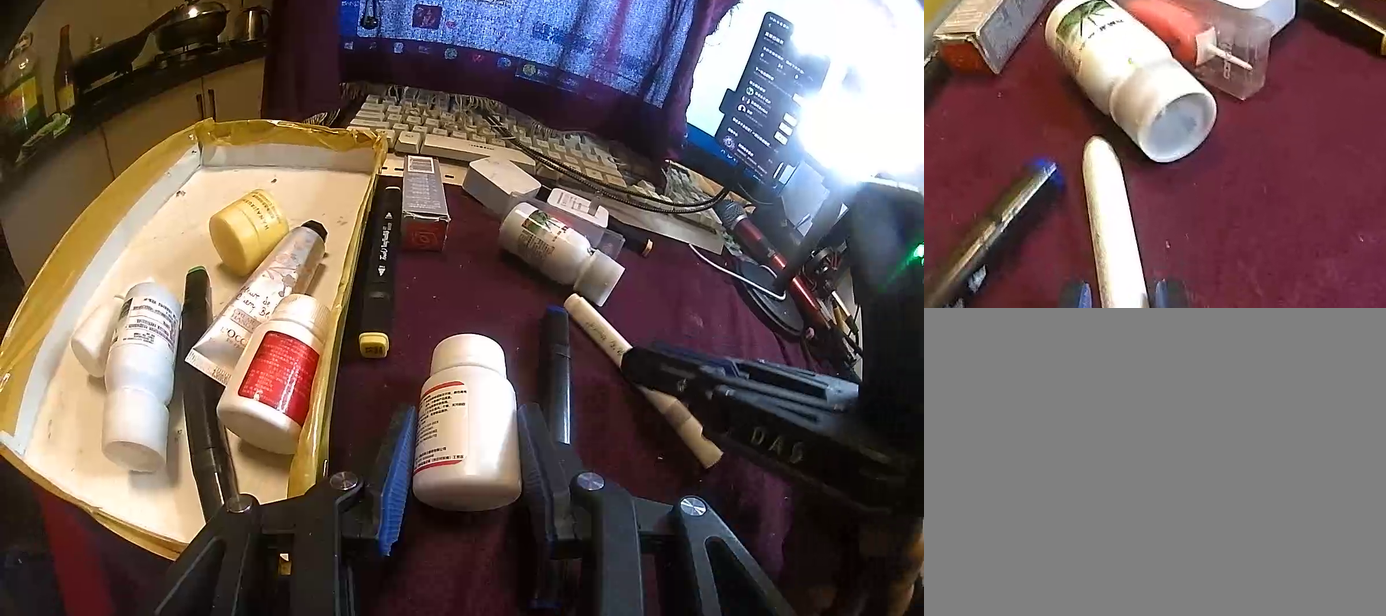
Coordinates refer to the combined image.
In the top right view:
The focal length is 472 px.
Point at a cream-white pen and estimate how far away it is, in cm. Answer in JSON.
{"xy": [1124, 304], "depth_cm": 11.4}
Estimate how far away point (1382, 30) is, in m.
0.163
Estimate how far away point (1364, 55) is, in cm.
17.0
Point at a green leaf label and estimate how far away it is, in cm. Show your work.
Position in the image: (1089, 17)
Edges: (1058, 37), (1110, 4)
Span in pixels = √((1110 - 1058)² + (37 - 4)²) = 62 px
Actual span ≈ 2.3 cm
Distance from the camera = focal length · actual span / span in pixels = 472 · 2.3 / 62 = 17.5 cm
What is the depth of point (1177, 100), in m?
0.140
